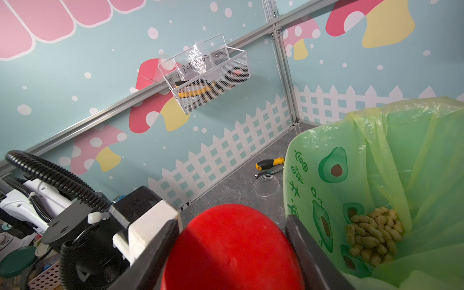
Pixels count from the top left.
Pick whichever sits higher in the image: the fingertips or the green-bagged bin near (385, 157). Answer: The green-bagged bin near (385, 157) is higher in the image.
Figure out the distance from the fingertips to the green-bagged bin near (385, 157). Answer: Distance is 11 inches.
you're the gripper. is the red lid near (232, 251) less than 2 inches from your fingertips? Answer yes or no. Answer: Yes
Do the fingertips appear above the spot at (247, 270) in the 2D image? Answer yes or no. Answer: Yes.
